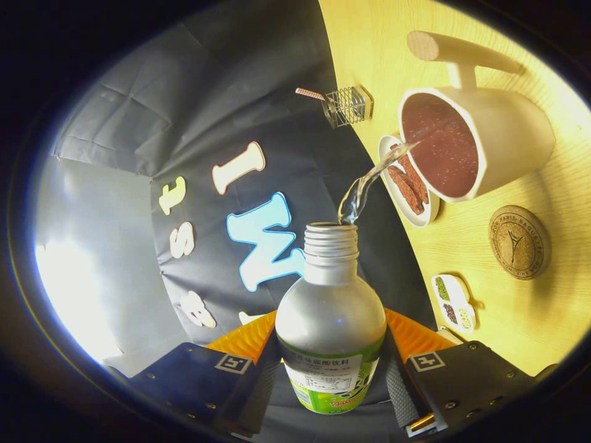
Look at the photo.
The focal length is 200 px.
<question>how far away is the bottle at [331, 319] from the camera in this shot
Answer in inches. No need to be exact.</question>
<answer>3 in.</answer>
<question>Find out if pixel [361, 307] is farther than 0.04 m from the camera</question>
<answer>Yes.</answer>
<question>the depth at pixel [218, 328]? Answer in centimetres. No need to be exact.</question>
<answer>80 cm.</answer>
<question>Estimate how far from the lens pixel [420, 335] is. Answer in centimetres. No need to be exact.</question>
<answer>8 cm.</answer>
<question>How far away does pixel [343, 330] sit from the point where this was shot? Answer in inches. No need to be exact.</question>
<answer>3 in.</answer>
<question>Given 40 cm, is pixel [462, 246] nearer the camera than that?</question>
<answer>Yes.</answer>
